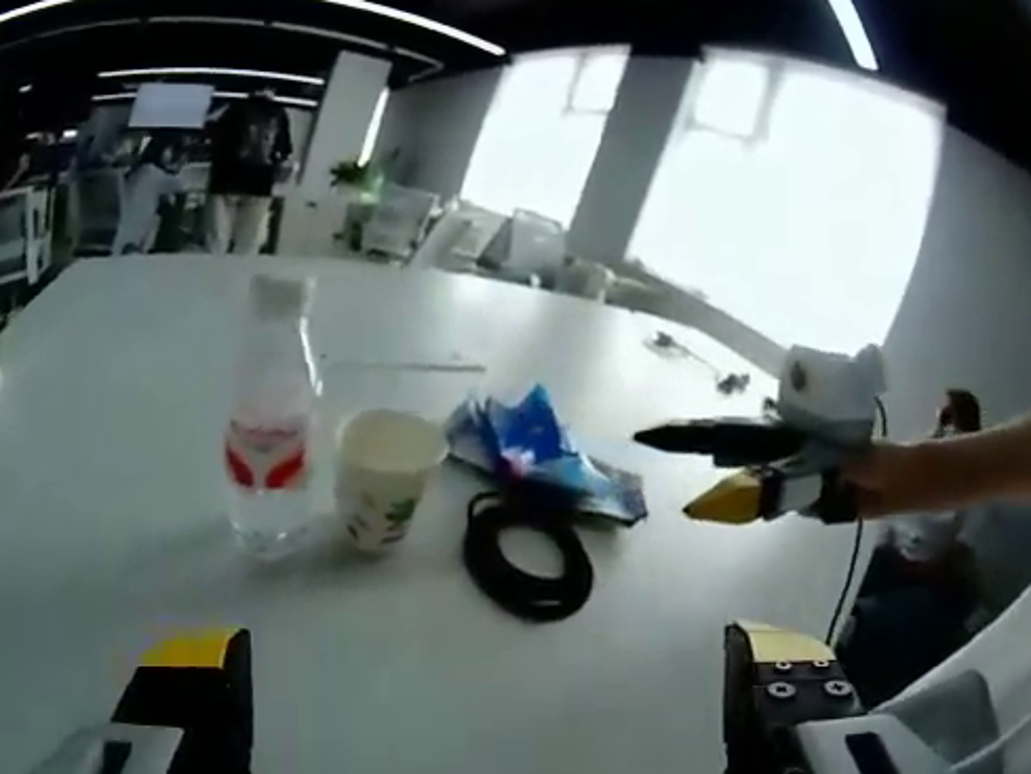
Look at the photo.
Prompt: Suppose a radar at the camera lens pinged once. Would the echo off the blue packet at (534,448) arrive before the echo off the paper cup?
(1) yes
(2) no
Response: 2

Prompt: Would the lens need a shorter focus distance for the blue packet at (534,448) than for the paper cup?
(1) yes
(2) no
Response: 2

